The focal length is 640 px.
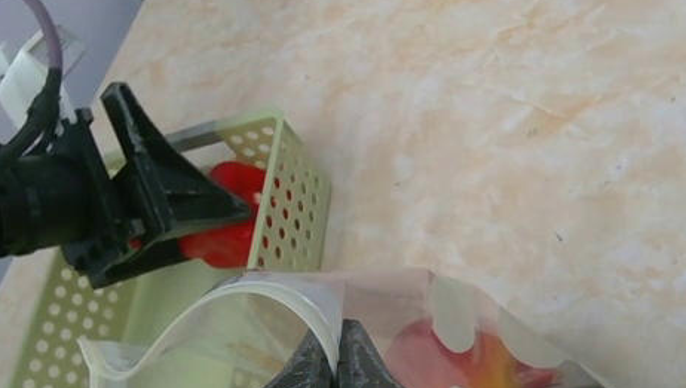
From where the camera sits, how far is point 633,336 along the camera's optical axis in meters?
0.336

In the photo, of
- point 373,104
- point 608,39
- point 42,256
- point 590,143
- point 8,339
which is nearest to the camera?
point 590,143

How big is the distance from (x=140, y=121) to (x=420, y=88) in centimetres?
21.9

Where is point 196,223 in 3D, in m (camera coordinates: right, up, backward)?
(-0.091, -0.019, -0.404)

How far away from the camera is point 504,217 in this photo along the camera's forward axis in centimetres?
41.4

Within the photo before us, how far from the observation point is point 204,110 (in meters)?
0.650

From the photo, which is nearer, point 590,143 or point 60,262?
point 590,143

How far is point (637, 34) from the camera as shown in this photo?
1.423 feet

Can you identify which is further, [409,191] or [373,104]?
[373,104]

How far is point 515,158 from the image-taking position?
433 mm

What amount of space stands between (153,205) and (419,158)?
0.195 meters

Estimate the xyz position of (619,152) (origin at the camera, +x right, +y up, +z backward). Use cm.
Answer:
(17.1, 2.5, -39.6)

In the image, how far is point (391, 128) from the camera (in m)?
0.506

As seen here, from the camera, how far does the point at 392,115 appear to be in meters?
0.511

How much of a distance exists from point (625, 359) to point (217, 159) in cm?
33.3

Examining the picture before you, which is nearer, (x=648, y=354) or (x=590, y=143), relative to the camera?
(x=648, y=354)

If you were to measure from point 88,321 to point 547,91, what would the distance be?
0.394m

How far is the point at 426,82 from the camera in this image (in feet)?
1.677

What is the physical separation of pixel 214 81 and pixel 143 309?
24.8 centimetres

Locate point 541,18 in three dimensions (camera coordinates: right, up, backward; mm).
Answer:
(147, 129, -484)

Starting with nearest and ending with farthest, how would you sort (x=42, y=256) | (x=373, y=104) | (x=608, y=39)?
(x=608, y=39) < (x=373, y=104) < (x=42, y=256)

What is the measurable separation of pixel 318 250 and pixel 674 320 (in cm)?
23.9

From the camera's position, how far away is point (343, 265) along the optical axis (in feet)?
1.515
